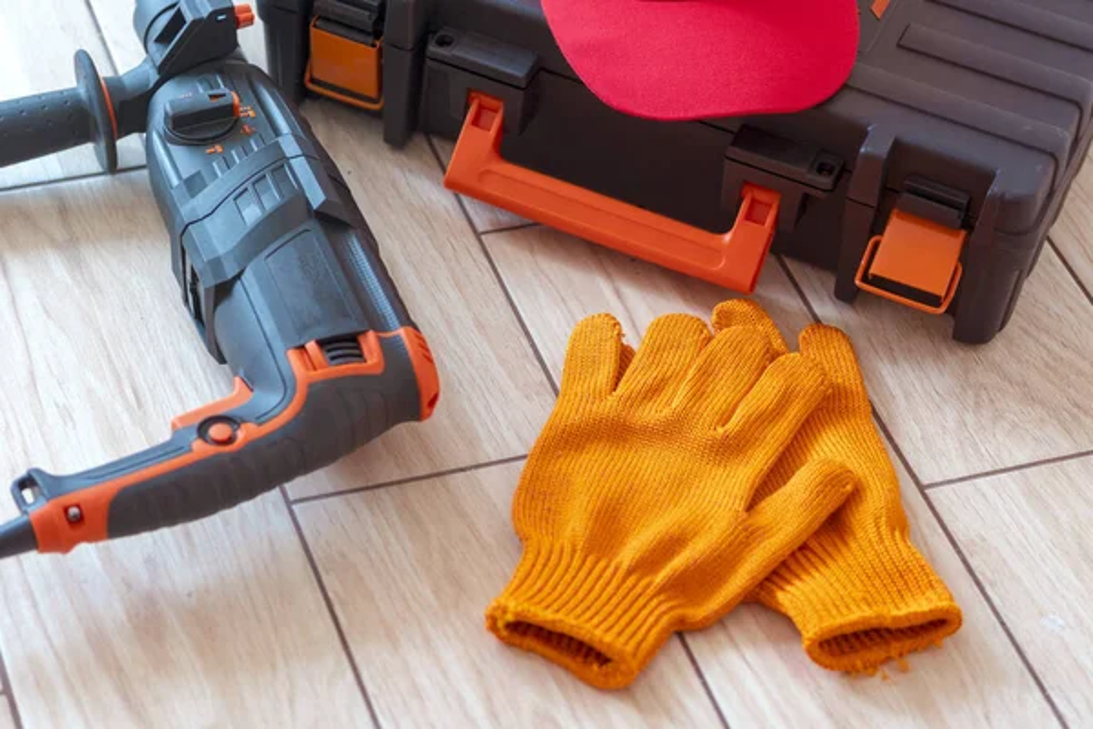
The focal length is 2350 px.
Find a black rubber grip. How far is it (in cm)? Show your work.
Pixel: (268, 456)
Endpoints: (108, 529), (410, 369)
Apparent span = √((410 − 108)² + (529 − 369)²) = 342 px
Actual span ≈ 16.6 cm
Distance from the camera = focal length × actual span ÷ apparent span = 2350 × 16.6 ÷ 342 = 114.1 cm
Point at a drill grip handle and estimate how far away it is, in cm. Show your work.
Pixel: (234, 447)
Endpoints: (11, 549), (430, 363)
Apparent span = √((430 − 11)² + (549 − 363)²) = 458 px
Actual span ≈ 22.1 cm
Distance from the camera = focal length × actual span ÷ apparent span = 2350 × 22.1 ÷ 458 = 113.4 cm
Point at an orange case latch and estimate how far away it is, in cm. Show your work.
Pixel: (913, 263)
Endpoints: (858, 266), (959, 261)
Apparent span = √((959 − 858)² + (266 − 261)²) = 101 px
Actual span ≈ 5.5 cm
Distance from the camera = focal length × actual span ÷ apparent span = 2350 × 5.5 ÷ 101 = 128.0 cm
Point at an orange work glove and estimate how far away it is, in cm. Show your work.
Pixel: (658, 492)
Endpoints: (545, 657), (764, 336)
Apparent span = √((764 − 545)² + (657 − 336)²) = 389 px
Actual span ≈ 19.9 cm
Distance from the camera = focal length × actual span ÷ apparent span = 2350 × 19.9 ÷ 389 = 120.2 cm
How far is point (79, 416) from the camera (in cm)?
121.9
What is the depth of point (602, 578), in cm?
116.9
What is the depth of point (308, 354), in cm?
115.6
